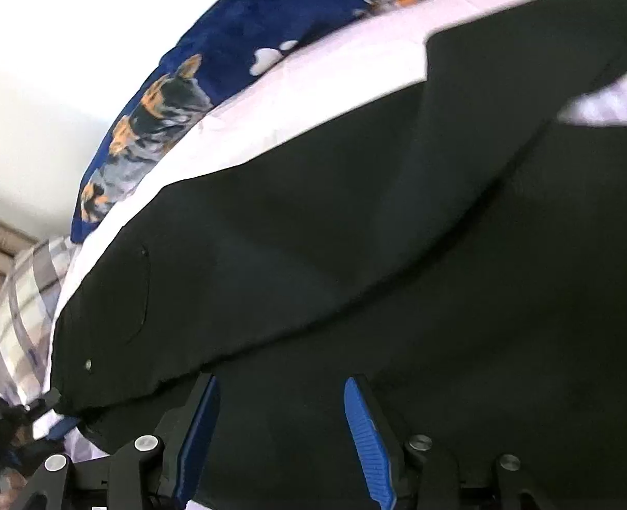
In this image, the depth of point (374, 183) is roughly 0.17 meters.
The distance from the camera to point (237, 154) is 0.30 meters.
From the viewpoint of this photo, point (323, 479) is 0.12 meters away.
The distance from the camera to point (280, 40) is 0.32 meters.
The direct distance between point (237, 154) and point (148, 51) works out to 0.36 meters.
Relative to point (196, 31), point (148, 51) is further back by 0.10 meters.
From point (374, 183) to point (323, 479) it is 0.15 meters.
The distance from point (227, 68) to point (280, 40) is 0.08 meters.
